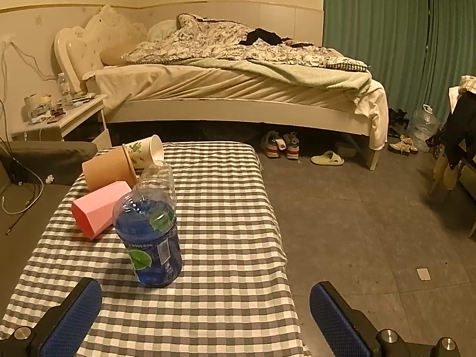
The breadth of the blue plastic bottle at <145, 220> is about 2.4 inches.
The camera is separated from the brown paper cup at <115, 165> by 16.2 inches.
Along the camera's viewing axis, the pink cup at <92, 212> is 13.4 inches out.
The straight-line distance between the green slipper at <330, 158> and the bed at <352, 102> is 16.6 inches.
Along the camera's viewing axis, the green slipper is 59.7 inches out.
